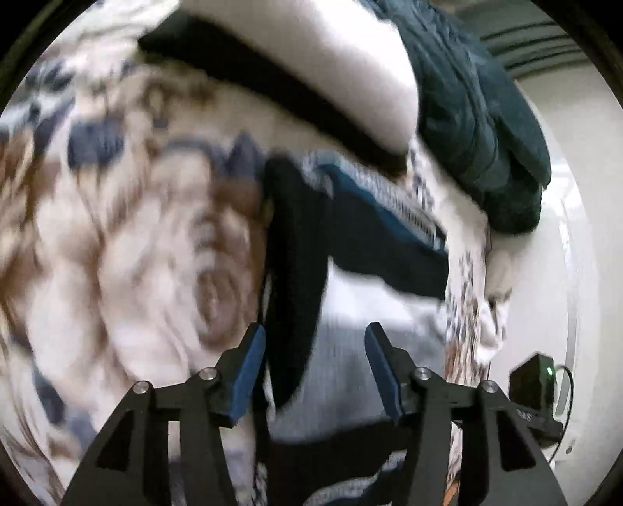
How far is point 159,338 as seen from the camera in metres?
0.111

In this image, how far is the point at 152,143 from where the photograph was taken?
11.6 centimetres

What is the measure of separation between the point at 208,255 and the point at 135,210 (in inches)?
2.16

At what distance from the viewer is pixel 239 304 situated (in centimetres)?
14.3

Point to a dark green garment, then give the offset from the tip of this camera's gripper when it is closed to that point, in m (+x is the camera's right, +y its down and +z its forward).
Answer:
(487, 136), offset (0.336, -0.274, 0.182)

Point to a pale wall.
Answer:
(565, 194)

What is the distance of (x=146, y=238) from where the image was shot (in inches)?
4.49

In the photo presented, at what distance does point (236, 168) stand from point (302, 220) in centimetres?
6.4

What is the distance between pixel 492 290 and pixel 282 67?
2.021 feet

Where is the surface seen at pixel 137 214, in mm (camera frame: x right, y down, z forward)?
(-102, -28, 111)

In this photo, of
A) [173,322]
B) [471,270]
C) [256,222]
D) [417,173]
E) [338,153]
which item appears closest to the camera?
[173,322]

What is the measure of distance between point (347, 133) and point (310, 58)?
0.302ft

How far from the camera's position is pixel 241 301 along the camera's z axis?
0.144 metres

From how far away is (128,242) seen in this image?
0.107 meters

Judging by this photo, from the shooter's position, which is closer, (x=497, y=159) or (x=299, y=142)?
(x=299, y=142)

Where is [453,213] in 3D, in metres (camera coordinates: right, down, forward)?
(0.282, -0.096, 0.404)

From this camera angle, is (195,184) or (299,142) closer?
(195,184)

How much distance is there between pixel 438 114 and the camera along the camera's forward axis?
0.311 m

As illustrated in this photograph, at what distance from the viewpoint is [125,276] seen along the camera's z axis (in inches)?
4.02
